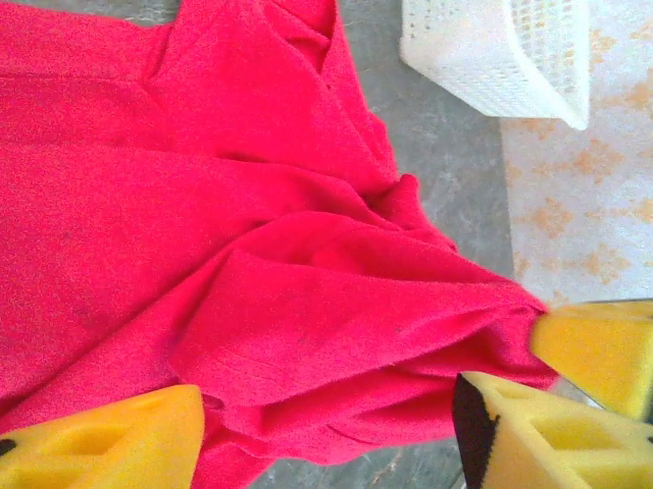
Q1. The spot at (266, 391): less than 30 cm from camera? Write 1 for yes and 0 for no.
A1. 1

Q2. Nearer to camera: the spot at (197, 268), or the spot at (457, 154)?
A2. the spot at (197, 268)

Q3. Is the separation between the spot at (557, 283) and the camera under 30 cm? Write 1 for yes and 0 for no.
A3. 0

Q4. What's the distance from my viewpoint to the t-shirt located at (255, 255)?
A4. 19.1 cm

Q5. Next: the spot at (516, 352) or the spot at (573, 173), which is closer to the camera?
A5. the spot at (516, 352)

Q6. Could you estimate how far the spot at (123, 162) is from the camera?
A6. 16.8 cm

